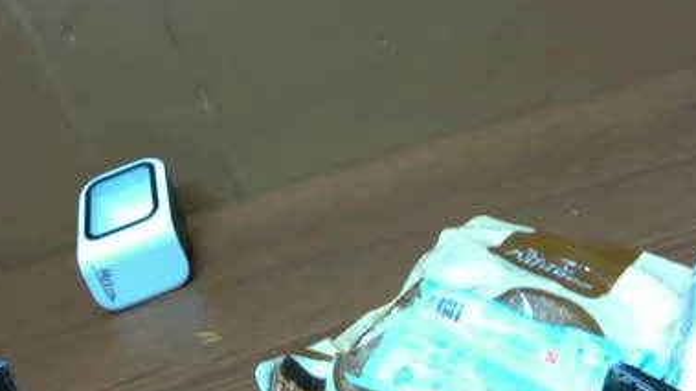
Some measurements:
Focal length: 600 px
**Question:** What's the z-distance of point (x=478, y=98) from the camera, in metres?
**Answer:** 0.606 m

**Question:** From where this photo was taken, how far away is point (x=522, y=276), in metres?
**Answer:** 0.346 m

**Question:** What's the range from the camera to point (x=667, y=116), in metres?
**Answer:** 0.516 m

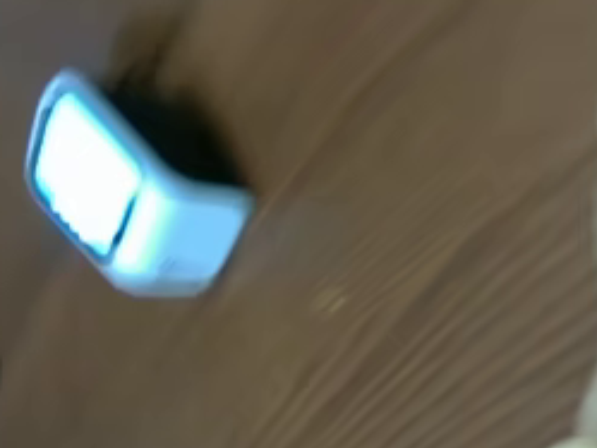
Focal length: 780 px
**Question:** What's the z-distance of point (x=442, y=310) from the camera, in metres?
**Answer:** 0.357 m

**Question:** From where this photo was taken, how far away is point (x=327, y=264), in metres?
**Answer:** 0.432 m

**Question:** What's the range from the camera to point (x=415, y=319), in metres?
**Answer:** 0.373 m

